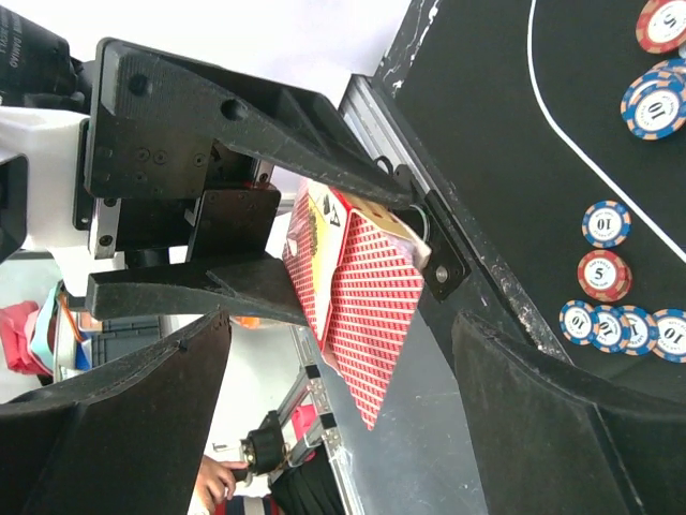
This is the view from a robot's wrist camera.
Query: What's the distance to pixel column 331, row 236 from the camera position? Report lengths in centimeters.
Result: 17.4
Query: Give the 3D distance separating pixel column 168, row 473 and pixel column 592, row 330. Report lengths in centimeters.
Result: 37.2
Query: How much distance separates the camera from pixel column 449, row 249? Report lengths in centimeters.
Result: 52.4
